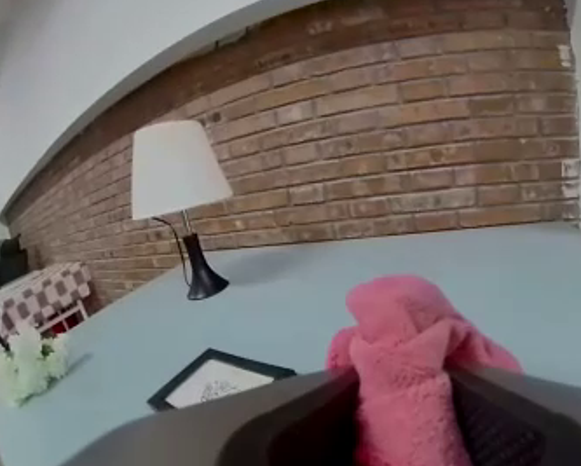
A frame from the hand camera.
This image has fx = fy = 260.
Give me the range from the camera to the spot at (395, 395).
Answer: 7.8 centimetres.
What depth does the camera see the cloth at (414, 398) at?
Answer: 7.4 centimetres.
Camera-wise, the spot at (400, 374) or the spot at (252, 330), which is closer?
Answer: The spot at (400, 374).
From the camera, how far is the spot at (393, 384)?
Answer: 7.9 centimetres.
